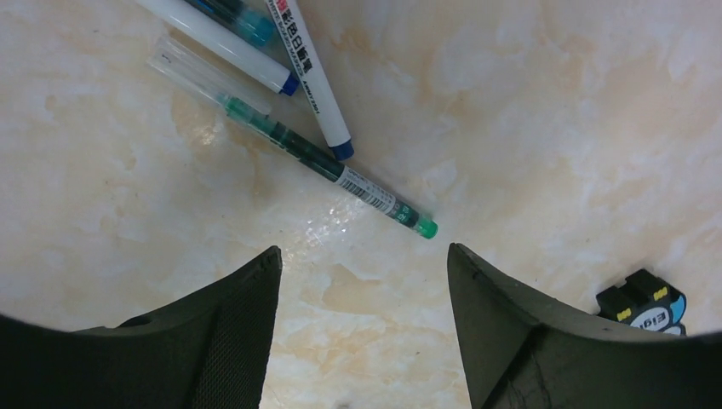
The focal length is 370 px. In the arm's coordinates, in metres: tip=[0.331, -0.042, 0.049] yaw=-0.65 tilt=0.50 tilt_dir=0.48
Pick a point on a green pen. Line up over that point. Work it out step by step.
Green pen: at (174, 60)
Spot straight below the gripper: (350, 215)
Gap right in the image ~ -0.067 m
Gap up in the image ~ 0.072 m
Image right, in the arm's axes = (cos(yaw), sin(yaw)) = (cos(-0.65), sin(-0.65)) = (0.796, -0.605)
Image up, in the arm's axes = (-sin(yaw), cos(yaw)) = (0.605, 0.796)
Move = gap right * image right + gap up * image up = -0.067 * (0.796, -0.605) + 0.072 * (0.605, 0.796) = (-0.010, 0.098) m
New position = tip + move = (0.331, -0.042) + (-0.010, 0.098) = (0.321, 0.056) m
Distance to move = sqrt((-0.010)**2 + 0.098**2) = 0.099 m
Already lined up (within 0.02 m)? 0.099 >= 0.02, so no
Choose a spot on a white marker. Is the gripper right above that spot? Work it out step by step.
White marker: at (306, 50)
Spot straight below the gripper: (350, 215)
Gap right in the image ~ -0.018 m
Gap up in the image ~ 0.075 m
Image right, in the arm's axes = (cos(yaw), sin(yaw)) = (cos(-0.65), sin(-0.65)) = (0.796, -0.605)
Image up, in the arm's axes = (-sin(yaw), cos(yaw)) = (0.605, 0.796)
Move = gap right * image right + gap up * image up = -0.018 * (0.796, -0.605) + 0.075 * (0.605, 0.796) = (0.031, 0.071) m
New position = tip + move = (0.331, -0.042) + (0.031, 0.071) = (0.362, 0.029) m
Distance to move = sqrt(0.031**2 + 0.071**2) = 0.077 m
Lined up (within 0.02 m)? 0.077 >= 0.02, so no
